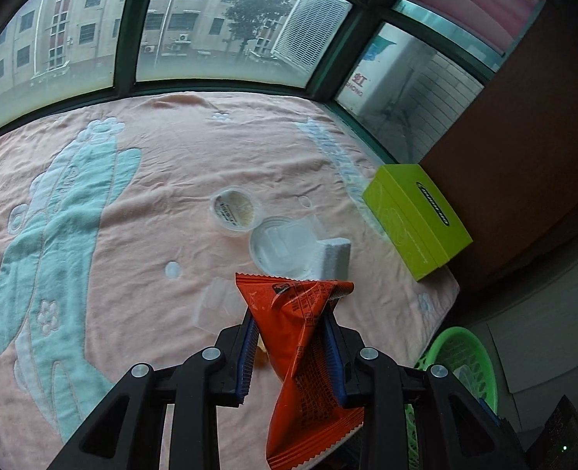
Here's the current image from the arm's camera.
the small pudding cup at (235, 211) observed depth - 30 cm
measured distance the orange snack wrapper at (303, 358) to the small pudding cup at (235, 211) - 24 cm
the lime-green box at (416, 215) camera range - 36 cm
